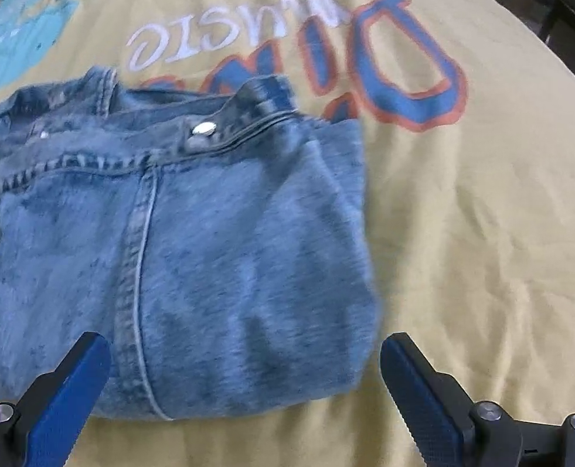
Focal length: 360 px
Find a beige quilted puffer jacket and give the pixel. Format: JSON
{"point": null}

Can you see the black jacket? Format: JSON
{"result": false}

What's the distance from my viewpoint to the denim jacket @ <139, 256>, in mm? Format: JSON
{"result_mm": 199}

